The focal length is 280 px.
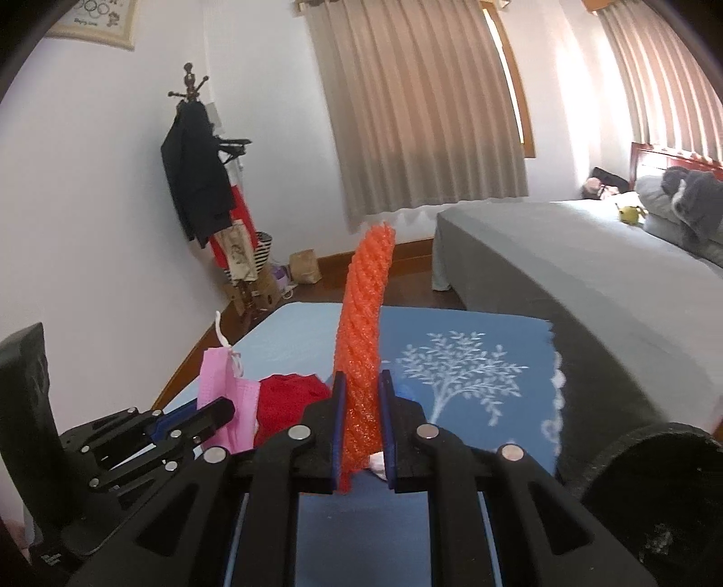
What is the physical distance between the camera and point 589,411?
426 millimetres

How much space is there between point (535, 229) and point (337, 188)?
1516 millimetres

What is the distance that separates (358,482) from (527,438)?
189mm

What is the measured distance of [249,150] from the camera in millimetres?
1829

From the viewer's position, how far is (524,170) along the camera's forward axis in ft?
5.986

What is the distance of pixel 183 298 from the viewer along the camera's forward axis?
133.3cm

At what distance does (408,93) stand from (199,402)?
7.451 ft

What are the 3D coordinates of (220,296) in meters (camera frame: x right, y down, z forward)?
(-0.961, -0.077, 1.718)

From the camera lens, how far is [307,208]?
2101mm

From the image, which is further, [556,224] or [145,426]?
[556,224]

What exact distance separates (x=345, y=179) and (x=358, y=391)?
6.735 feet

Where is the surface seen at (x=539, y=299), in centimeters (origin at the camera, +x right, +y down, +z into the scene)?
(49.2, -2.4, 65.9)

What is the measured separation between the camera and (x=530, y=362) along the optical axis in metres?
0.340

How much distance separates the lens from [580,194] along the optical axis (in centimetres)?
197.4

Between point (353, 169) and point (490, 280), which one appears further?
point (353, 169)

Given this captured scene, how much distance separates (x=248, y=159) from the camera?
1866 mm

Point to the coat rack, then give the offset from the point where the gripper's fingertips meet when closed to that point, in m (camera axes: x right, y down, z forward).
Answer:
[199, 181], offset (-0.784, -0.647, 0.939)
